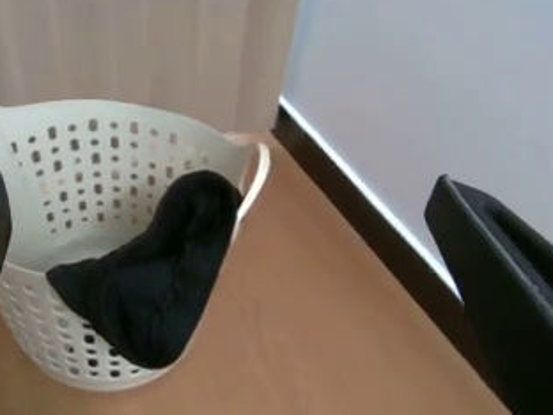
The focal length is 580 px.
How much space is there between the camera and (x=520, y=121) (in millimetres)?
875

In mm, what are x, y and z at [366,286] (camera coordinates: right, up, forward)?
(167, -152, 1154)

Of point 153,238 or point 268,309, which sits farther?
point 268,309

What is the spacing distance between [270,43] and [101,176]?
0.48 m

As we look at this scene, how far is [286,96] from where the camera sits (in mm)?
1373

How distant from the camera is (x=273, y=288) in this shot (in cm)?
110.9

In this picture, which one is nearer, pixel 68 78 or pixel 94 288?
pixel 94 288

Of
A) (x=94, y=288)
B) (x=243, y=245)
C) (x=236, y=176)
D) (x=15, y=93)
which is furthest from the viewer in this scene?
(x=243, y=245)

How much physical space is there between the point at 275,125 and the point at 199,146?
0.53 meters

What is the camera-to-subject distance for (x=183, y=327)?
0.64 metres

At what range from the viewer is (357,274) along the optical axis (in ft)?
3.85

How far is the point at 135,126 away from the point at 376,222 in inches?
20.43

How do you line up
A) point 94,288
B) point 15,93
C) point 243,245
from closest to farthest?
point 94,288 < point 15,93 < point 243,245

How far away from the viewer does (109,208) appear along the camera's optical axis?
41.32 inches

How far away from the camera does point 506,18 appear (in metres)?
0.85

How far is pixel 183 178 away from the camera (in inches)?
27.99

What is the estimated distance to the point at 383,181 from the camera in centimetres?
115.8

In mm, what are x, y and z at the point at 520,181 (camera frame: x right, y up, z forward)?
(343, 36, 899)

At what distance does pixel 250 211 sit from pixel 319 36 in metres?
0.38

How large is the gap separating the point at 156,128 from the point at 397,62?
43.0 centimetres

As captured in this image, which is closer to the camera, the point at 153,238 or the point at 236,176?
the point at 153,238

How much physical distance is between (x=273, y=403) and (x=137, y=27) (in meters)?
0.72

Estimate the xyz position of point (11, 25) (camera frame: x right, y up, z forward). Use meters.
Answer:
(-0.444, 0.308, 0.926)
